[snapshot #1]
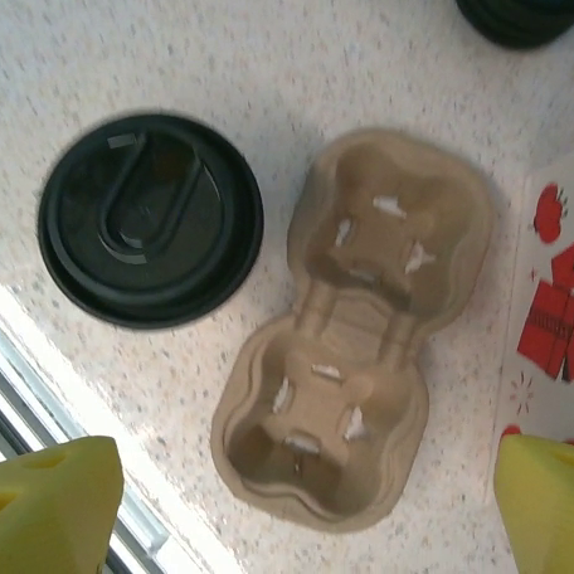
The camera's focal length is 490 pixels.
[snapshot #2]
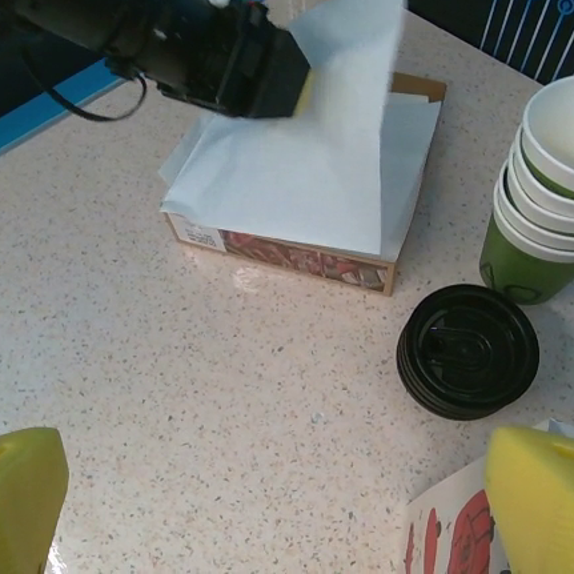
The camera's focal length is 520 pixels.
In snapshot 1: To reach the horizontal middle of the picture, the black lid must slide right.
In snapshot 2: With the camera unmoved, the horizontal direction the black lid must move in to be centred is left.
